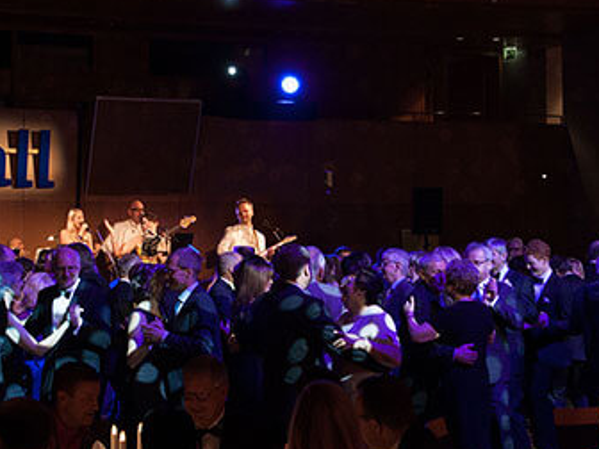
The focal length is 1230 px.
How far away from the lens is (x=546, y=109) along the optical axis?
2011 centimetres

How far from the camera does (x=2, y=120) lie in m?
15.4

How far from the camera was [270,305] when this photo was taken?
6.60 metres

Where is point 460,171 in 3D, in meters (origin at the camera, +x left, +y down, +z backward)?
(-2.38, -0.78, -18.13)

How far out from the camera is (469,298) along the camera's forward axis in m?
7.65

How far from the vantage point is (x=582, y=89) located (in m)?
18.1

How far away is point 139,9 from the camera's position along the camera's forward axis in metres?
16.5

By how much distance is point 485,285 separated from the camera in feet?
27.6

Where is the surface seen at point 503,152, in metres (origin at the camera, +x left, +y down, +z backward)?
(-3.06, -1.08, -18.44)

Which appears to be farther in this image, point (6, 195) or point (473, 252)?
point (6, 195)

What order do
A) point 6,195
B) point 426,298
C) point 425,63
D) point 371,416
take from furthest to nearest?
point 425,63 > point 6,195 > point 426,298 > point 371,416

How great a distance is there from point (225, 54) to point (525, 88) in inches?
204

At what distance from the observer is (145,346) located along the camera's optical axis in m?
6.95

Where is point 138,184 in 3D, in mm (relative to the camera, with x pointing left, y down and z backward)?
(2155, -536, -16321)

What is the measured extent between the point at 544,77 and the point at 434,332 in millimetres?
13234

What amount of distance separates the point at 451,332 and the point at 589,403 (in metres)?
2.46

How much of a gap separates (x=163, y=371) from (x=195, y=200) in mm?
9811

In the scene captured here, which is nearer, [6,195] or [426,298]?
[426,298]

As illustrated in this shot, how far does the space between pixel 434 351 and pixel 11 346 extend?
8.50ft

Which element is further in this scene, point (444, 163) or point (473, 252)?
point (444, 163)

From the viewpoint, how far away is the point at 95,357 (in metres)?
7.29

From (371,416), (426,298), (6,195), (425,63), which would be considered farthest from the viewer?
(425,63)

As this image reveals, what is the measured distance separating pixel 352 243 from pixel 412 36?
143 inches
